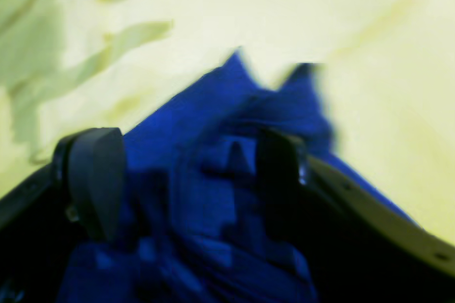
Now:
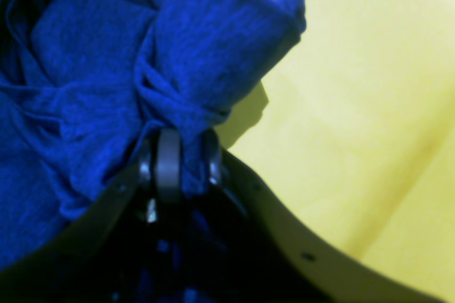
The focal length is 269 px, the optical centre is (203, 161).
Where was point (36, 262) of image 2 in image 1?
on the gripper
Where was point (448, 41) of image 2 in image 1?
out of view
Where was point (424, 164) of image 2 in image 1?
out of view
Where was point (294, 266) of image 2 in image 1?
on the gripper
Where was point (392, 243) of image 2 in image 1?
out of view
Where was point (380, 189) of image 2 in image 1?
out of view
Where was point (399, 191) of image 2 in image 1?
out of view
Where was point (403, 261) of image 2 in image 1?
out of view
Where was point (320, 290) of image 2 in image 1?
on the gripper
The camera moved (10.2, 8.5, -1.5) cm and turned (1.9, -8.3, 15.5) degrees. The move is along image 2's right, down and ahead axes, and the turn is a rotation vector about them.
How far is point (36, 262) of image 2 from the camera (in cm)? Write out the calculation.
Match in image 1: it moves with the camera, so can't triangulate
Depth: about 5.6 cm
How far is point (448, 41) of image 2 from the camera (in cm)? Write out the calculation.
Match in image 1: out of view, so can't triangulate
Depth: about 14.6 cm
